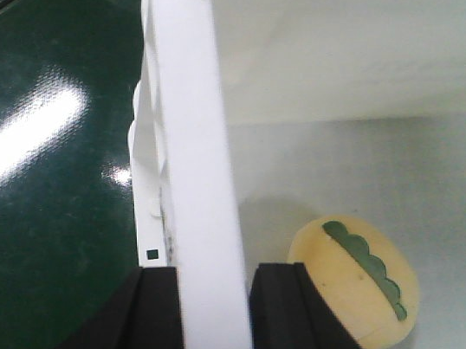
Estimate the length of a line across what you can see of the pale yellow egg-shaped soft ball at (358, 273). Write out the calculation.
Actual size: about 8.8 cm
Edge pixels: (314, 221), (409, 333)
Size in the image = sqrt((409 - 314)^2 + (333 - 221)^2) = 147 px
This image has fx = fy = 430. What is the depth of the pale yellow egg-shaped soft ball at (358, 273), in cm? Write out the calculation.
Distance = focal length * actual size / size in the image = 430 * 8.8 / 147 = 25.7 cm
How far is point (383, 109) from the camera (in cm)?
34.3
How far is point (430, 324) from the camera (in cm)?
33.0
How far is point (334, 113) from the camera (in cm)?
33.5
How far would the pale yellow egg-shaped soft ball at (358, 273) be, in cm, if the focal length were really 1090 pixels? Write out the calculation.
Distance = focal length * actual size / size in the image = 1090 * 8.8 / 147 = 65.3 cm
